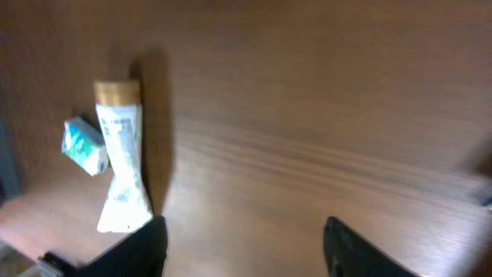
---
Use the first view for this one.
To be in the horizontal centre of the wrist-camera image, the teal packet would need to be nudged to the right.
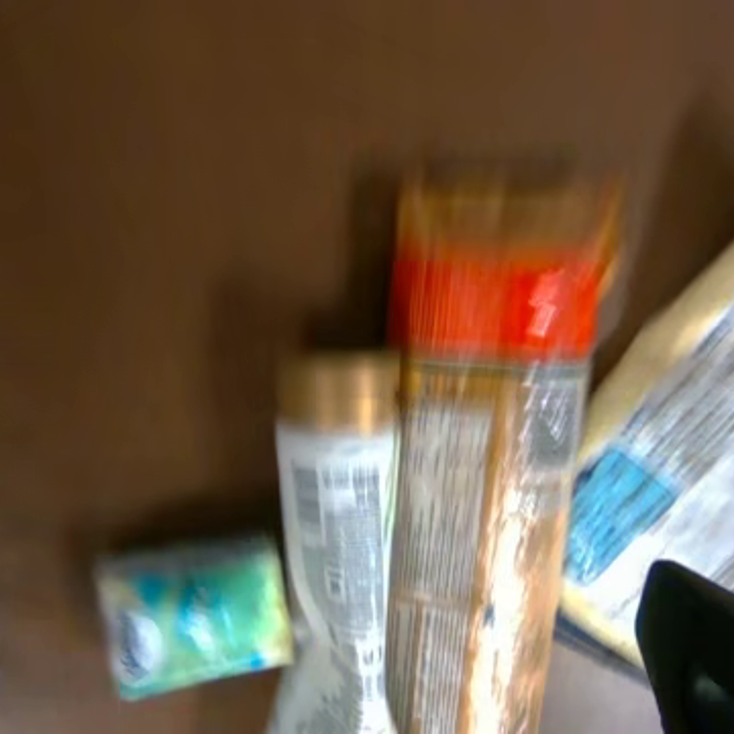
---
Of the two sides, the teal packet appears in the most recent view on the left.
